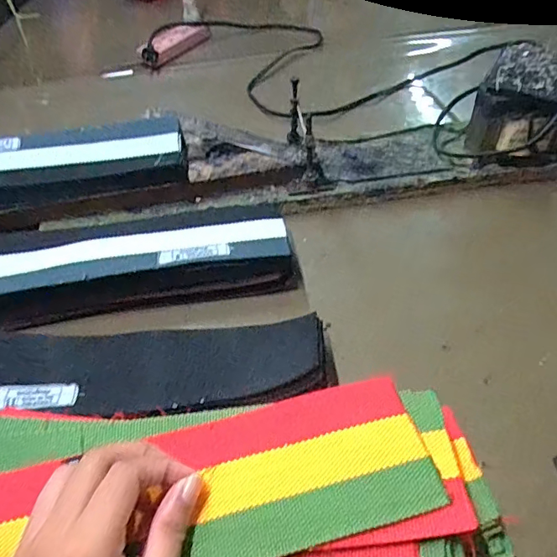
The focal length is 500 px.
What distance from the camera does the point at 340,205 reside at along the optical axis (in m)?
0.524

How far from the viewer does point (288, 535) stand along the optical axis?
25.1 centimetres

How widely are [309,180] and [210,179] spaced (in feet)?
0.337

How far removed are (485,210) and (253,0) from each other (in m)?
0.881

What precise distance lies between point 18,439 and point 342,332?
0.249 meters

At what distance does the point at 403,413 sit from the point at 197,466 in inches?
4.75

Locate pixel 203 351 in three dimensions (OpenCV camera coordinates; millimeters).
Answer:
(-59, 57, 392)

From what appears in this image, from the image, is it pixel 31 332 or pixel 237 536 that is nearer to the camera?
pixel 237 536

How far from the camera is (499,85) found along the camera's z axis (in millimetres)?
475

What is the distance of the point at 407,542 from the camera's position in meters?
0.246

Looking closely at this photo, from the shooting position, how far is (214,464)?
10.90 inches

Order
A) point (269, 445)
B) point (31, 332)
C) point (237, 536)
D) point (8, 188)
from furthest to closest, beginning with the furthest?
point (8, 188) → point (31, 332) → point (269, 445) → point (237, 536)

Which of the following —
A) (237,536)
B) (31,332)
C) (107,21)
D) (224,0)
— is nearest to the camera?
(237,536)

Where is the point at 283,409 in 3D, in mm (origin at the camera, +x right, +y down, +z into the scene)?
(3, 78, 293)

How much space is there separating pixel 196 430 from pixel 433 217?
0.330 m

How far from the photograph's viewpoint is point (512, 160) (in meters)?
0.529

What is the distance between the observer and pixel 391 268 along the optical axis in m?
0.461

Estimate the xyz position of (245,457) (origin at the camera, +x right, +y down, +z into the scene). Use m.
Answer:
(-0.019, 0.100, 0.277)

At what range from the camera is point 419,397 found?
0.293 m

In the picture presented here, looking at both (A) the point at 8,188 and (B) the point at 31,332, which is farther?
(A) the point at 8,188

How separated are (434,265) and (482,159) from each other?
15.4cm

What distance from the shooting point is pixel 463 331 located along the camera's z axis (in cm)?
41.4
